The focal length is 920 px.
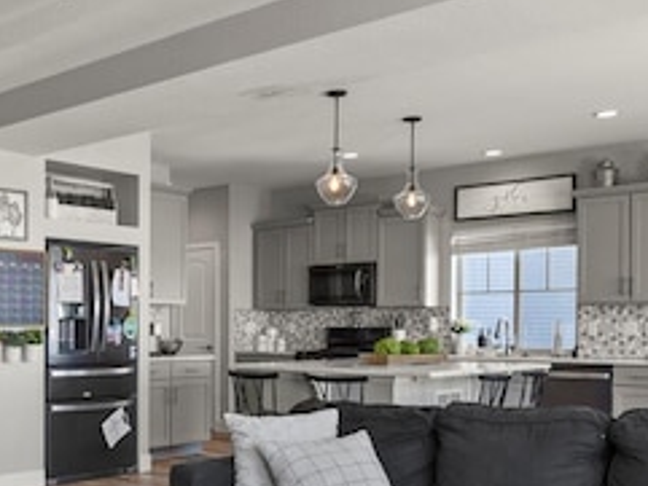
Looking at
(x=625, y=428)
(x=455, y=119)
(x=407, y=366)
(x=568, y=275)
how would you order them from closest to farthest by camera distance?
(x=625, y=428)
(x=407, y=366)
(x=455, y=119)
(x=568, y=275)

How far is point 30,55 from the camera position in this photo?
4.70 metres

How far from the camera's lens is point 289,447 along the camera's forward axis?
3.40m

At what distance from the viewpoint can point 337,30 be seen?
12.5 ft

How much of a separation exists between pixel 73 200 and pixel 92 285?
68 cm

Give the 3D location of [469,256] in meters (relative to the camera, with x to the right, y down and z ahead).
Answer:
(1.29, 0.16, 9.01)

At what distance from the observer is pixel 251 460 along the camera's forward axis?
3.46 m

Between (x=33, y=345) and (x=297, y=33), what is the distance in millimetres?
3334

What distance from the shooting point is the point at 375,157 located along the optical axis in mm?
8535

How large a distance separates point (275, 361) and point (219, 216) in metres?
1.65

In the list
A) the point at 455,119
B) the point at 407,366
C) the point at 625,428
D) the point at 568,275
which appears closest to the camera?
the point at 625,428

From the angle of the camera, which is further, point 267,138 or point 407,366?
point 267,138

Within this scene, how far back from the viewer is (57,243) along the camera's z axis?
253 inches

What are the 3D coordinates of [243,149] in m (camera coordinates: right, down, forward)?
(-0.71, -0.78, 7.89)

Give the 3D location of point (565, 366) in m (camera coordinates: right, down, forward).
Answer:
(1.95, 1.06, 8.08)

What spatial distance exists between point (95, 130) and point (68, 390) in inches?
81.4

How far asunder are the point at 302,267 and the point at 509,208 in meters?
2.13

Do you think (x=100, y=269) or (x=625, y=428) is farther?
(x=100, y=269)

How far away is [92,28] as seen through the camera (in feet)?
14.2

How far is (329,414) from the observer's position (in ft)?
12.0

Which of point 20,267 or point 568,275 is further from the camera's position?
point 568,275

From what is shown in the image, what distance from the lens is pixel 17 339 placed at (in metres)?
6.05

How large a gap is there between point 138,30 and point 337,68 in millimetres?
935
